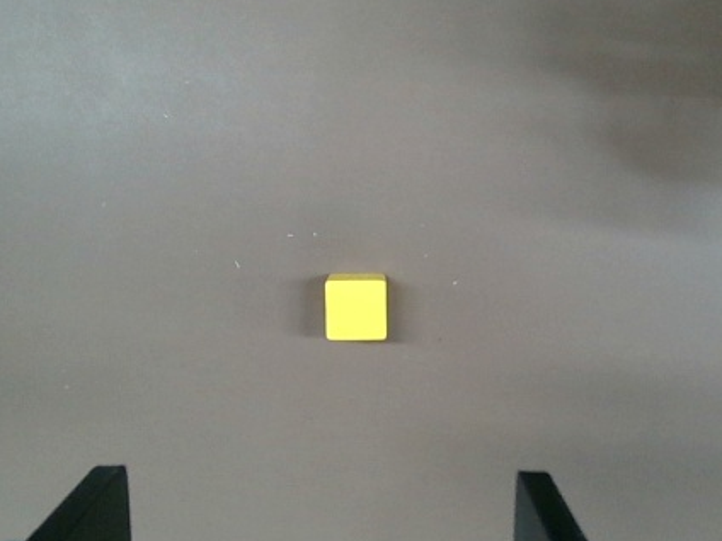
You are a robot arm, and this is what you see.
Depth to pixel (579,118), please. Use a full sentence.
The depth of pixel (579,118) is 56.3 centimeters.
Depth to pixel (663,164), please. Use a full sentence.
The depth of pixel (663,164) is 56.6 centimeters.
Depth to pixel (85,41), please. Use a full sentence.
The depth of pixel (85,41) is 56.4 centimeters.
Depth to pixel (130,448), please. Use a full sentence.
The depth of pixel (130,448) is 61.2 centimeters.
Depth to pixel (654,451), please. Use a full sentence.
The depth of pixel (654,451) is 60.0 centimeters.
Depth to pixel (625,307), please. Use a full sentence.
The depth of pixel (625,307) is 58.3 centimeters.
